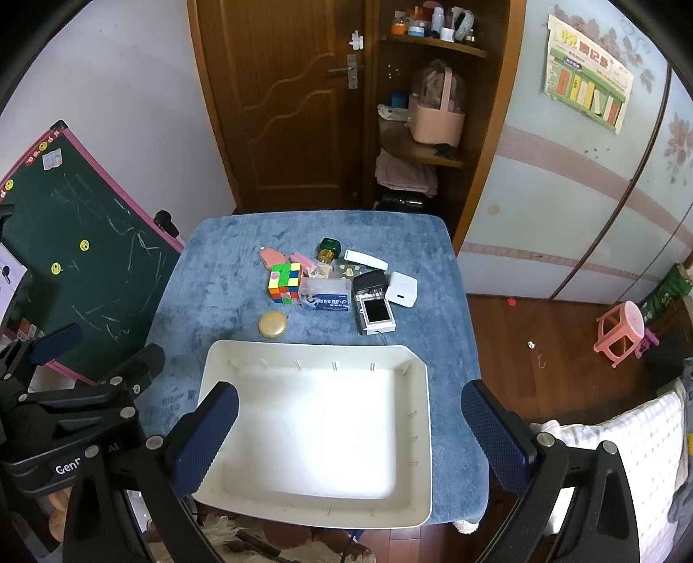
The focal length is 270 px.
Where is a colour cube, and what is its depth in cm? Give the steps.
Position in the image: (285, 276)
Opposite edges: (283, 303), (286, 263)
Size in the image = √((286 − 283)² + (303 − 263)²) = 40 px
Actual size ≈ 7.2 cm
Depth = focal length × actual size ÷ size in the image = 270 × 7.2 ÷ 40 = 48.6 cm
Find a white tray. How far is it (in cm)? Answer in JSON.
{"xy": [328, 442], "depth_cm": 36.0}
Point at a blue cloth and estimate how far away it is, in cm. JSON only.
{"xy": [215, 298], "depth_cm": 50.0}
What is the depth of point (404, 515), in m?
0.275
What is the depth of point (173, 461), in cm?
5.8
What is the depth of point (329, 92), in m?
0.982
